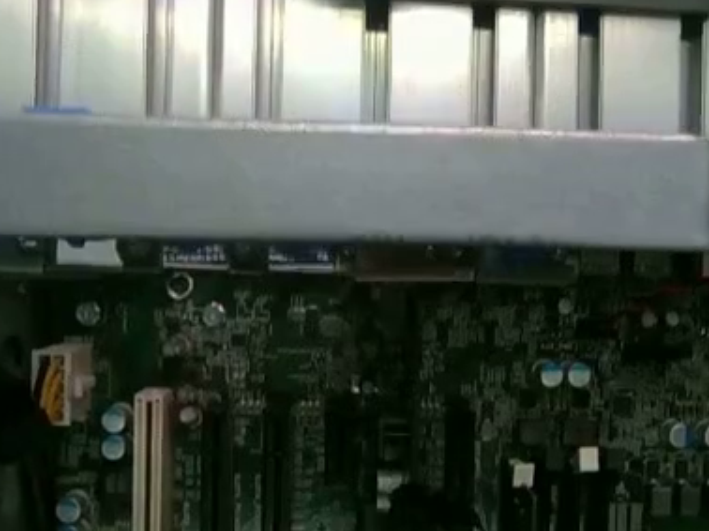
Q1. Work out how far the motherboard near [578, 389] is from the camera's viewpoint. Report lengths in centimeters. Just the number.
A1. 25.0

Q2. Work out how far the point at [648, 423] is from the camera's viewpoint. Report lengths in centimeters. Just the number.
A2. 25.1

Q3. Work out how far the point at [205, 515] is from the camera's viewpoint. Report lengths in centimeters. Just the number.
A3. 24.9

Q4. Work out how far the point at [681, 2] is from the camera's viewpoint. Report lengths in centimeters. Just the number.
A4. 27.0

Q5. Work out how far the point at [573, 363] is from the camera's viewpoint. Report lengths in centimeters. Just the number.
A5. 24.7

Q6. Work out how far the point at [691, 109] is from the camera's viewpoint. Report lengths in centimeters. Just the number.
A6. 27.4

